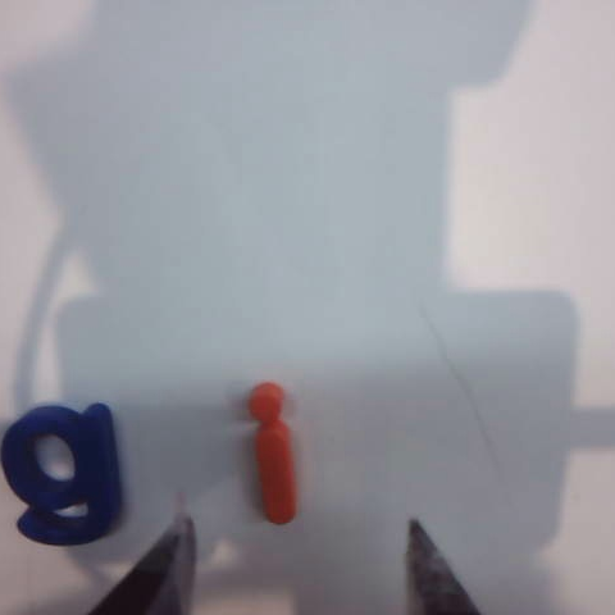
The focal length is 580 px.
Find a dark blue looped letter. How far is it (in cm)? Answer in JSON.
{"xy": [86, 432], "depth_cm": 12.8}
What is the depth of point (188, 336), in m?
0.129
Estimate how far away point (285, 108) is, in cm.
11.9
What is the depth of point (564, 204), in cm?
12.6
